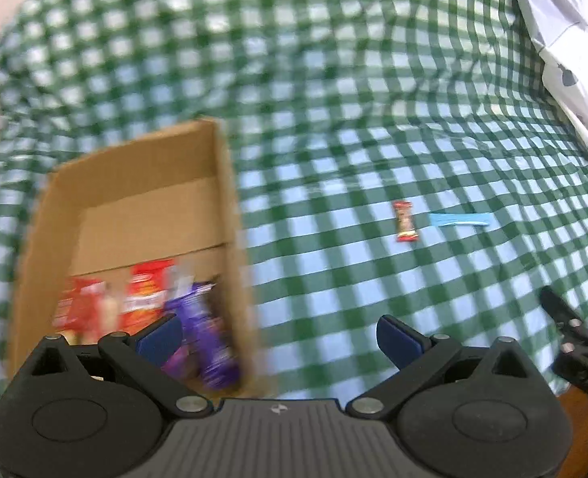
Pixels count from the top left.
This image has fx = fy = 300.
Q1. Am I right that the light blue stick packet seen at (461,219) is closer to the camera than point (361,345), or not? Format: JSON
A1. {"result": false}

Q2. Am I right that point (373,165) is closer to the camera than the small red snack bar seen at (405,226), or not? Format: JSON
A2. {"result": false}

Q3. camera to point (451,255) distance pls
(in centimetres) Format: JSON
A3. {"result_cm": 37.4}

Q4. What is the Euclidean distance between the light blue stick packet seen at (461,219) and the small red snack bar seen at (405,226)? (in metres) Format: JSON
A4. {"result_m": 0.099}

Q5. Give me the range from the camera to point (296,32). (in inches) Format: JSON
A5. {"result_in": 16.9}

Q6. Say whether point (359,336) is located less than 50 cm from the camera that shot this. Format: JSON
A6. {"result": true}

